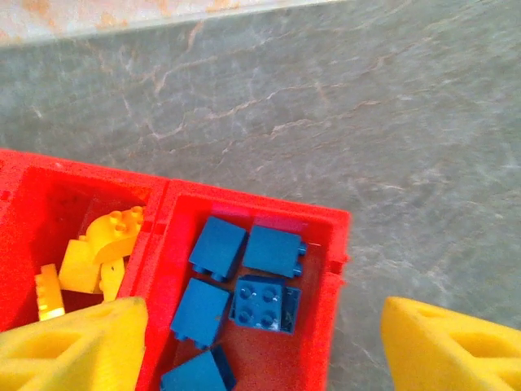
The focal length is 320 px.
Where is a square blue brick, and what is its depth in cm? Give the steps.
Pixel: (264, 305)
Opposite edges: (234, 298), (297, 308)
Size in pixels = sqrt((297 - 234)^2 + (308 - 298)^2) = 64 px
True size: about 4.7 cm
Depth = focal length * true size / size in pixels = 320 * 4.7 / 64 = 23.5 cm
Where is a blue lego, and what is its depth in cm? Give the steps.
Pixel: (216, 252)
Opposite edges: (209, 271), (230, 223)
Size in pixels = sqrt((230 - 209)^2 + (271 - 223)^2) = 52 px
True size: about 3.9 cm
Depth = focal length * true size / size in pixels = 320 * 3.9 / 52 = 24.0 cm
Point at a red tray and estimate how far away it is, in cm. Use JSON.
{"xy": [51, 195], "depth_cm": 25.3}
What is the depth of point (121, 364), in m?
0.078
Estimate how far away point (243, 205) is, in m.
0.203
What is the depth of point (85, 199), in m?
0.288
